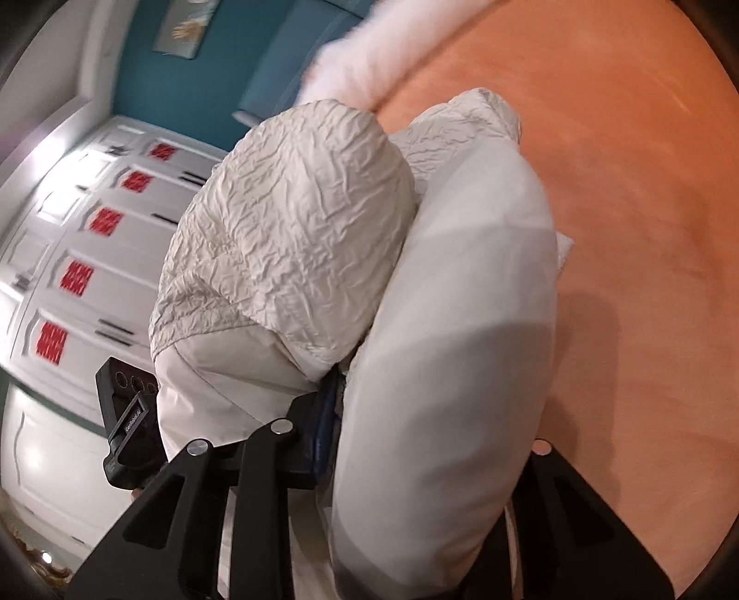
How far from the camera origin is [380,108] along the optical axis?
2.134 ft

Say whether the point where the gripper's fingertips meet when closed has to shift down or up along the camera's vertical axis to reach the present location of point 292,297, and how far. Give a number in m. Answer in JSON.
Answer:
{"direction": "up", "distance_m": 0.038}

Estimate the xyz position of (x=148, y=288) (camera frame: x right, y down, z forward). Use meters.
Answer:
(-1.192, -0.065, 1.196)

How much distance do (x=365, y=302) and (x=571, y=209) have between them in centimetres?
16.1

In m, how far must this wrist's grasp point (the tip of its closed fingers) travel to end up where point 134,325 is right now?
1.528

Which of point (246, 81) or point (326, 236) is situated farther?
point (246, 81)

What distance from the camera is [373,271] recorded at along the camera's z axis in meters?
0.083

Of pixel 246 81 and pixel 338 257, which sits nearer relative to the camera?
pixel 338 257

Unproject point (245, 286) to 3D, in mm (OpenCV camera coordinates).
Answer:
(-41, -5, 88)

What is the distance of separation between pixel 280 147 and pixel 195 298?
0.207 ft

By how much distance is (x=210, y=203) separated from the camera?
90mm

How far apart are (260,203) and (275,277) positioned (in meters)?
0.026

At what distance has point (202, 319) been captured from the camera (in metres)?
0.091

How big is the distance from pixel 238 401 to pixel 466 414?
8.0cm

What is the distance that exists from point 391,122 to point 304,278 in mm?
588

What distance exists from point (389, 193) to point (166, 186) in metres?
2.142

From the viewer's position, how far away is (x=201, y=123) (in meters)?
1.637

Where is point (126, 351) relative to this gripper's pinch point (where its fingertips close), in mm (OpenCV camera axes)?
(-1182, 210, 868)

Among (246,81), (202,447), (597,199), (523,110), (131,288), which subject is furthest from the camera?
(246,81)

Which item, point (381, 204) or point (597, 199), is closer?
point (381, 204)

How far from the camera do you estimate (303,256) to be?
0.264 feet

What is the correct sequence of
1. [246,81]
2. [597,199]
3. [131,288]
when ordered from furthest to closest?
[246,81] → [131,288] → [597,199]

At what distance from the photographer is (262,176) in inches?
3.37

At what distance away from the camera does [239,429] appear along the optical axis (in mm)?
87

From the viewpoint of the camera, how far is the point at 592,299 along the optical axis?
0.123 metres

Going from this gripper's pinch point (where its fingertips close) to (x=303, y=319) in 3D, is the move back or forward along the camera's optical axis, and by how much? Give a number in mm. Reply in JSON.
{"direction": "back", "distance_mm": 44}

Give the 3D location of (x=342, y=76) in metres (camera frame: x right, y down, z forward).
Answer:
(-0.076, -0.659, 0.642)
